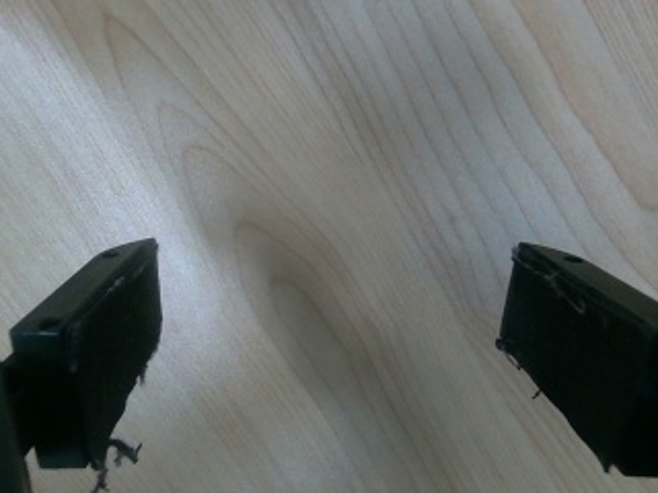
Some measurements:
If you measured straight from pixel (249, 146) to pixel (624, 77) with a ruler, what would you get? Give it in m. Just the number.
0.12
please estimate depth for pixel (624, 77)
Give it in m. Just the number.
0.15
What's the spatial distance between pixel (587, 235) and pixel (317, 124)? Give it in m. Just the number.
0.10
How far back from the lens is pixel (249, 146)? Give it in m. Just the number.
0.14
